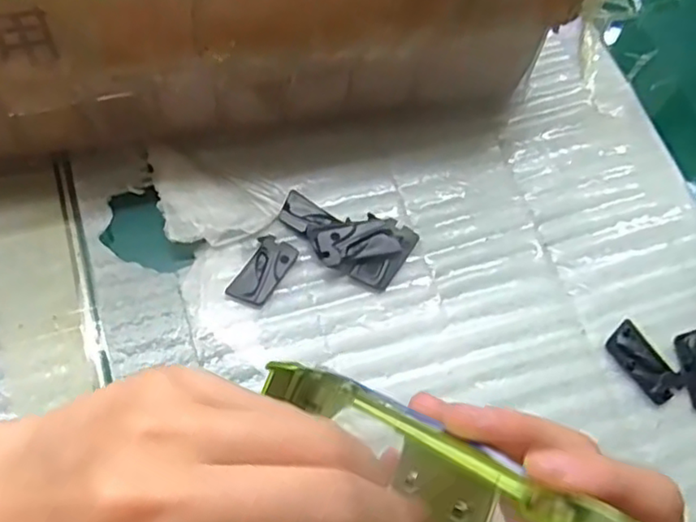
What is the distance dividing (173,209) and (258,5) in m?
0.091

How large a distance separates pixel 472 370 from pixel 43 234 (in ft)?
0.645

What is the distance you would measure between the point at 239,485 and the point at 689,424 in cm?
21.7

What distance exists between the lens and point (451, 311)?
280 mm

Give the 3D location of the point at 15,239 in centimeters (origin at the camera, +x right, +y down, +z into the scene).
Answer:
(-14.9, -1.0, 26.9)

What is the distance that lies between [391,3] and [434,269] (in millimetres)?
110

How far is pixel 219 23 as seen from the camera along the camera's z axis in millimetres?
238

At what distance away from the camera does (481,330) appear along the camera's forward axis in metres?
0.278

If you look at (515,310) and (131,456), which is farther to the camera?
(515,310)

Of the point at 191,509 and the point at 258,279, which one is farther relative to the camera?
the point at 258,279

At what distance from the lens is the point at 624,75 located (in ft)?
1.135

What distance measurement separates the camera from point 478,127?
321 mm

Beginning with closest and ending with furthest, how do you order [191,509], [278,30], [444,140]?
[191,509], [278,30], [444,140]

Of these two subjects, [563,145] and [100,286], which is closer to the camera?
[100,286]

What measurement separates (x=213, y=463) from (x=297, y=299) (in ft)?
0.476

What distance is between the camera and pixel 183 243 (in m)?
0.270

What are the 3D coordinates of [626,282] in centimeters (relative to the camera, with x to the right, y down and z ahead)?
(12.0, 1.0, 29.5)

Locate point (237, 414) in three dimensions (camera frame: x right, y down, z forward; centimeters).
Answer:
(-2.6, 3.6, 14.5)

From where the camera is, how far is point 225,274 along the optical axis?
27.2 cm

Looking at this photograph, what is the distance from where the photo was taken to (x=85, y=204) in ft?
0.918

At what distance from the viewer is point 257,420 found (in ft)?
0.479

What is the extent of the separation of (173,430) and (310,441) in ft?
0.107

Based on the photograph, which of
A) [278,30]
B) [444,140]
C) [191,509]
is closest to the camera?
[191,509]
